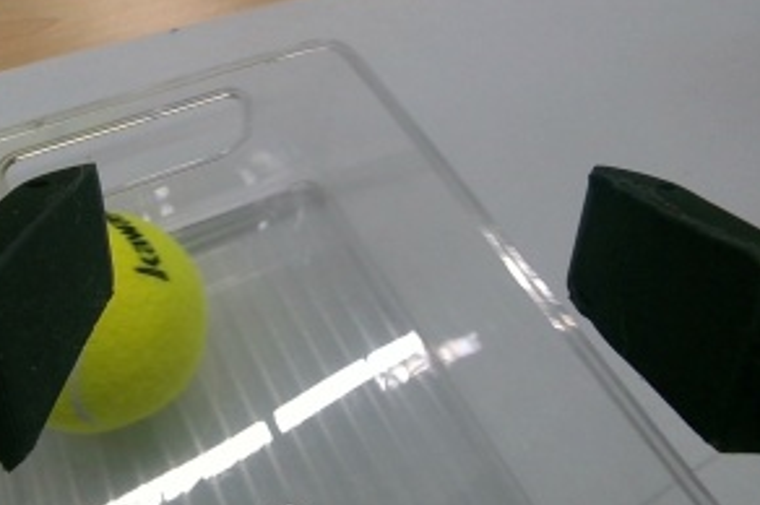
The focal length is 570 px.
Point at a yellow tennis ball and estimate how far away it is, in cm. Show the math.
Pixel: (147, 316)
Endpoints: (113, 431), (169, 236)
Size in pixels = sqrt((169 - 113)^2 + (431 - 236)^2) = 203 px
Real size ≈ 5.7 cm
Distance = focal length * real size / size in pixels = 570 * 5.7 / 203 = 16.0 cm
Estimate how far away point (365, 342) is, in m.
0.21
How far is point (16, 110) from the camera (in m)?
0.27
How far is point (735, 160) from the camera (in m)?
0.28
